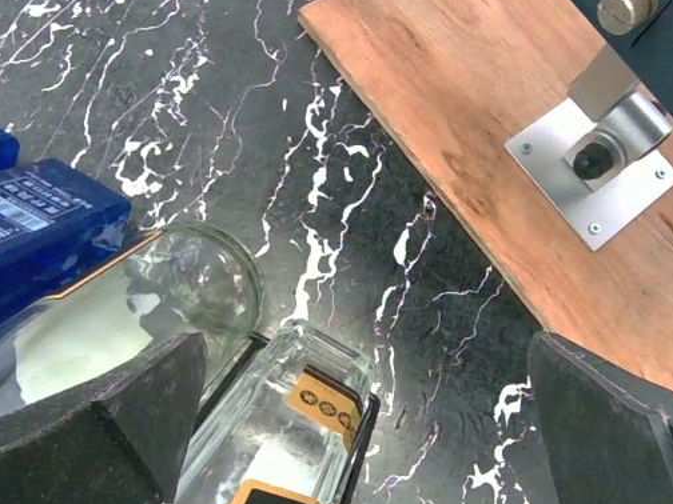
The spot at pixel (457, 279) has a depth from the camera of thirty-nine centimetres.
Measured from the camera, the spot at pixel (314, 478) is twenty-four centimetres away.
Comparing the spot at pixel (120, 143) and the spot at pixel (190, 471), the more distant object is the spot at pixel (120, 143).
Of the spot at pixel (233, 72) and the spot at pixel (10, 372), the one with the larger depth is the spot at pixel (233, 72).
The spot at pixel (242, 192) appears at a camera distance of forty centimetres.
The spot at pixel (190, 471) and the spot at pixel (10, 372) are seven centimetres apart.
